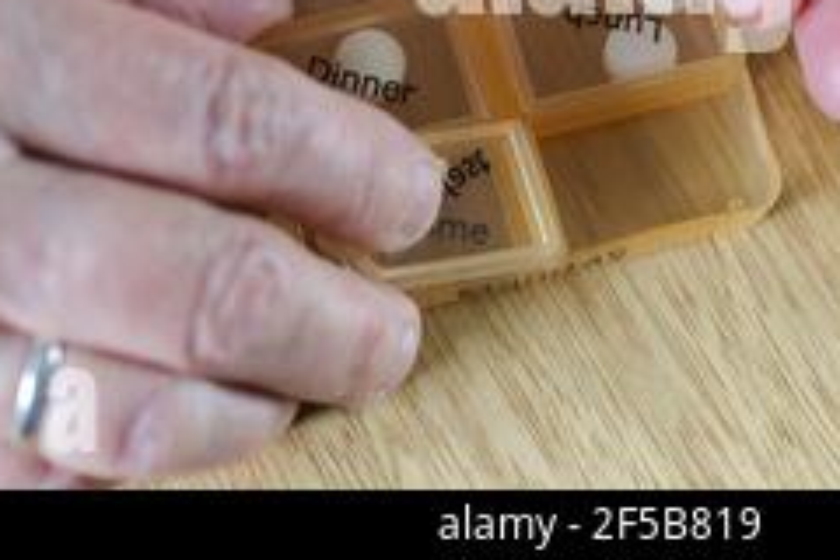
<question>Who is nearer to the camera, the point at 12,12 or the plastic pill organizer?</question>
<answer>point at 12,12</answer>
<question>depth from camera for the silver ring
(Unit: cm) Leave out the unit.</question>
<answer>32.3</answer>
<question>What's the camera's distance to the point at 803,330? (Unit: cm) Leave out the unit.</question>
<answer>37.1</answer>
